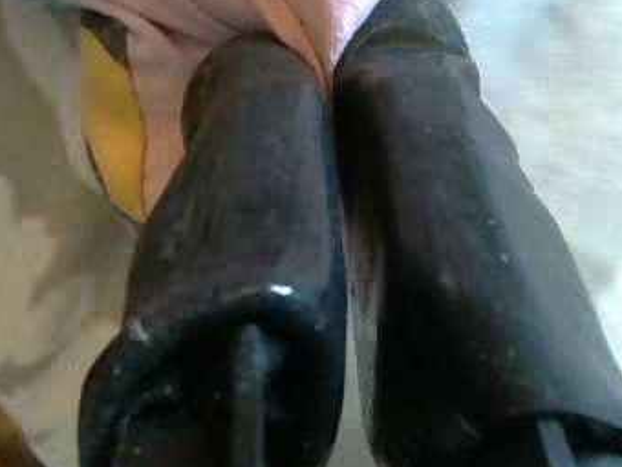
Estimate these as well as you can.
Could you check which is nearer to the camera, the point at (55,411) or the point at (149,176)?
the point at (149,176)
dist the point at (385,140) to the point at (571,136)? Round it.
5cm
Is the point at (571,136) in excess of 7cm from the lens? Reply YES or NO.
YES
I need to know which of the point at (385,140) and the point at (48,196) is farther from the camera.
the point at (48,196)
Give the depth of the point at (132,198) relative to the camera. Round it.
11cm
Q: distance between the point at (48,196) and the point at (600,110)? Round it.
9cm
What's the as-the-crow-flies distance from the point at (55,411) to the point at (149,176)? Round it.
5cm
